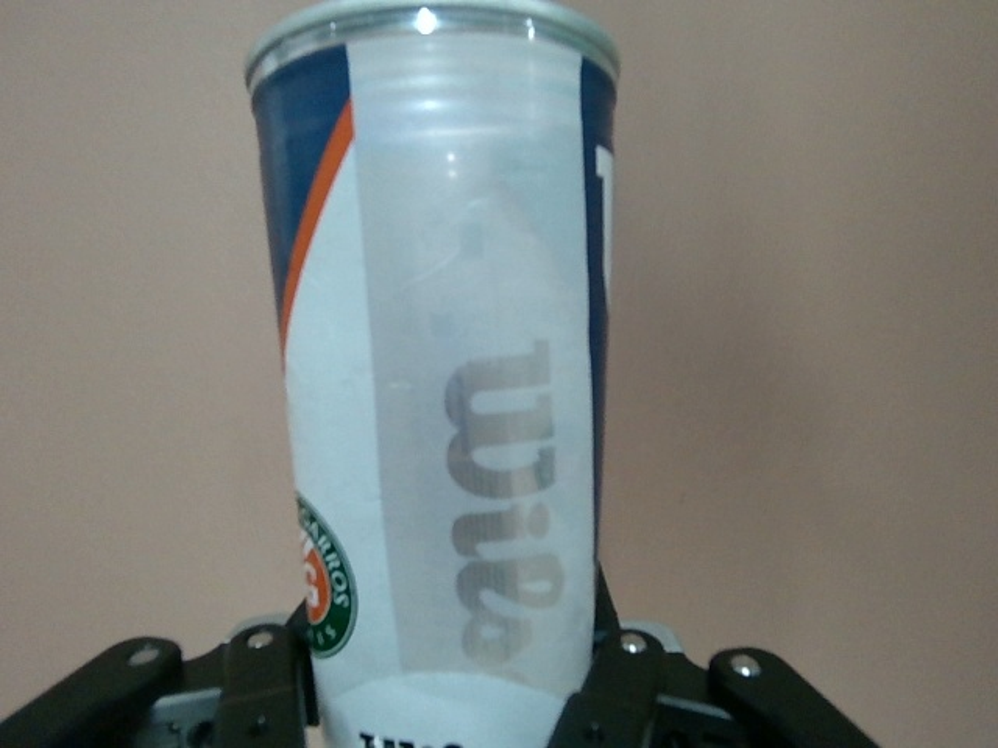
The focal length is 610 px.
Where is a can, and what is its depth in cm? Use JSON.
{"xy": [434, 133], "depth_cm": 8.9}
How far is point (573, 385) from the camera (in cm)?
10.3
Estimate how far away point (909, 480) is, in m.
0.288
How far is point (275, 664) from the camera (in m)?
0.106
